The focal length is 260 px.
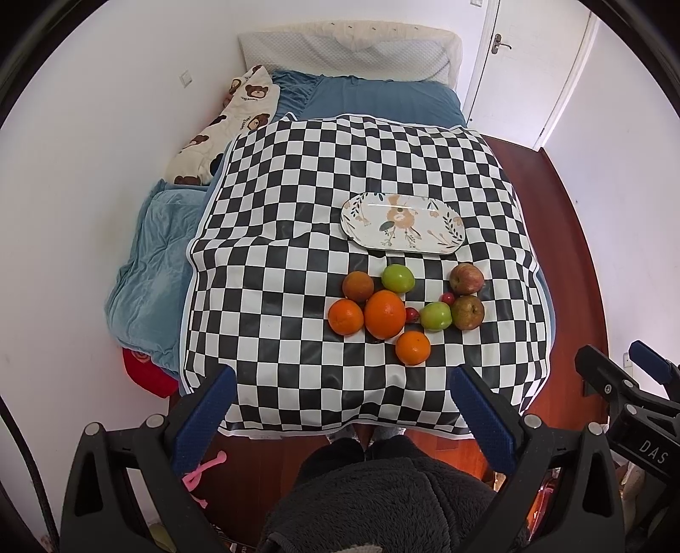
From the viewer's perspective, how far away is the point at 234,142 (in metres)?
0.651

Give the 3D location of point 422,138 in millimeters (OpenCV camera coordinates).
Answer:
(225, -419, 617)

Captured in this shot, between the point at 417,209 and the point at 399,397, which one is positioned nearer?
the point at 399,397

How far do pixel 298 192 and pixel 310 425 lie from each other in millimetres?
479

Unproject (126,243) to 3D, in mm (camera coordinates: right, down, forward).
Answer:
(-916, -191, 821)

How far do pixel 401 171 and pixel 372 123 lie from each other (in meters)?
0.201

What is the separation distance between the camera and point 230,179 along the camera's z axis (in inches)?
24.19

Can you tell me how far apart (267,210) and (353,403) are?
16.99 inches

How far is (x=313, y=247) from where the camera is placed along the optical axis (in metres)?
0.492

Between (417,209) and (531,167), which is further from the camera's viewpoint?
(531,167)

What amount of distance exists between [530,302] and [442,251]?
0.261 m

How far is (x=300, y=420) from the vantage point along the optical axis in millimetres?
436

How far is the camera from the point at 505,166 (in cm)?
168.3

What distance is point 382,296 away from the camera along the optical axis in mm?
455

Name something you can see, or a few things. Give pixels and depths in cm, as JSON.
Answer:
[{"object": "smaller orange", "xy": [346, 316], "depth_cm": 45.0}, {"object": "brownish fruit", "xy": [357, 286], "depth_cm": 46.1}, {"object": "oval flowered plate", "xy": [402, 225], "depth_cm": 55.9}, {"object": "big orange", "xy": [385, 314], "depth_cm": 44.6}, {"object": "checkered cloth", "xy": [298, 221], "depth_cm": 53.2}]

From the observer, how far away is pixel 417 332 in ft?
1.460

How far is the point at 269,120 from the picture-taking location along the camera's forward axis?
1.230m

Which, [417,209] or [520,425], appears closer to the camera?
[520,425]
